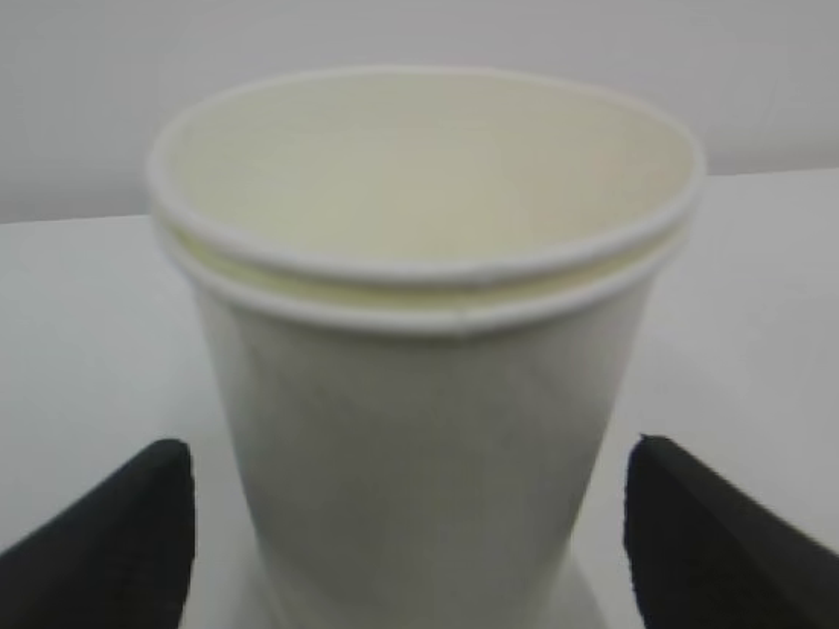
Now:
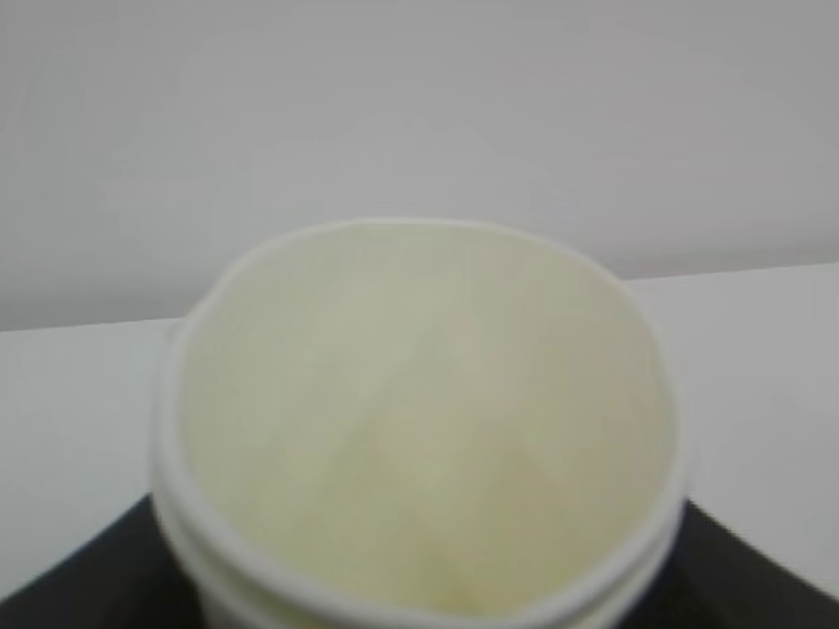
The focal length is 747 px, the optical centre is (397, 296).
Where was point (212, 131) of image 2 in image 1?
[245, 29]
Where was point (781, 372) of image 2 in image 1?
[795, 264]
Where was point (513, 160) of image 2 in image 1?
[539, 62]
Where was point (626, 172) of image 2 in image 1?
[652, 76]
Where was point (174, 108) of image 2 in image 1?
[208, 5]
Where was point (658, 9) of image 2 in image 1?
out of view
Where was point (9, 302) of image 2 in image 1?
[56, 197]
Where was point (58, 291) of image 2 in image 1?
[101, 188]
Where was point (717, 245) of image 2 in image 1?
[741, 153]
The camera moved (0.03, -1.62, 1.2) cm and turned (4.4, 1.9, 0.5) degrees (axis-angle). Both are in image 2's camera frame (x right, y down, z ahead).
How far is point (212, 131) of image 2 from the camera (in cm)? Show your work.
In image 1: (245, 29)
Lens distortion: small
Corrected for the turn = (245, 29) rotated by (-4.4, -1.9, -0.5) degrees = (221, 92)
Disparity in y = 92 - 131 = -39 px
Pixels from centre = 92 - 296 = -204 px
Depth = (focal length * move down - pixels from centre * move ahead) / disparity = (747 * (-1.62) - (-204) * 1.2) / (-39) = (-1210.14 - (-244.8)) / (-39) = -965.34 / (-39) = 24.8 cm
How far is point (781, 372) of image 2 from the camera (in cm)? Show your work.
In image 1: (795, 264)
Lens distortion: small
Corrected for the turn = (795, 264) rotated by (-4.4, -1.9, -0.5) degrees = (764, 318)
Disparity in y = 318 - 372 = -54 px
Pixels from centre = 318 - 296 = 22 px
Depth = (focal length * move down - pixels from centre * move ahead) / disparity = (747 * (-1.62) - 22 * 1.2) / (-54) = (-1210.14 - 26.4) / (-54) = -1236.54 / (-54) = 22.9 cm
